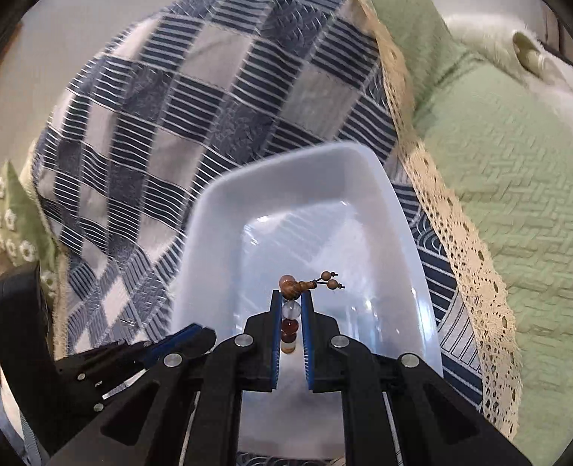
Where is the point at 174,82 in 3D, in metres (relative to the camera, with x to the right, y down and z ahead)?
(-0.137, -0.185, 0.215)

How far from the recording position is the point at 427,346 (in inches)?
4.38

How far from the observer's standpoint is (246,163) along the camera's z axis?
0.894 ft

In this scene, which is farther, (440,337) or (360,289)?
(360,289)

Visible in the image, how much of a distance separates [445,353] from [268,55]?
1.101 ft

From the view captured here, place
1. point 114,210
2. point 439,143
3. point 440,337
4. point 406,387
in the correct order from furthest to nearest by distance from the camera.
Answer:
point 114,210 > point 439,143 > point 440,337 > point 406,387

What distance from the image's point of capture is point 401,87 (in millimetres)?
182

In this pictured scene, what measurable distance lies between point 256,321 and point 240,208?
217mm

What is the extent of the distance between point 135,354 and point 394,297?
201mm

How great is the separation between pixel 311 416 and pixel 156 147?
359 mm

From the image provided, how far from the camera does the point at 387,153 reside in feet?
0.786

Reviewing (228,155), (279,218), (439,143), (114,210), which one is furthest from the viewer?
(114,210)

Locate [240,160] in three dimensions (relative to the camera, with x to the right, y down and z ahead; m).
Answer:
(-0.057, -0.089, 0.270)

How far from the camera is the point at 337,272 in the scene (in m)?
0.233

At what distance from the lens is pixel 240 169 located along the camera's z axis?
271 mm

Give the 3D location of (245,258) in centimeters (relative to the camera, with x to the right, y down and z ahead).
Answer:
(-5.1, 3.1, 28.1)

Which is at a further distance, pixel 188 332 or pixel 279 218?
pixel 279 218

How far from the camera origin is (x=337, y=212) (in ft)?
0.897

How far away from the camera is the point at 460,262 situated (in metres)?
0.154

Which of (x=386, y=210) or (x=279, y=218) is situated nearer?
(x=386, y=210)

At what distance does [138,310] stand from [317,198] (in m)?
0.314

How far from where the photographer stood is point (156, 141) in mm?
258

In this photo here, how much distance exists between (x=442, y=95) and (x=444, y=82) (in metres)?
0.024
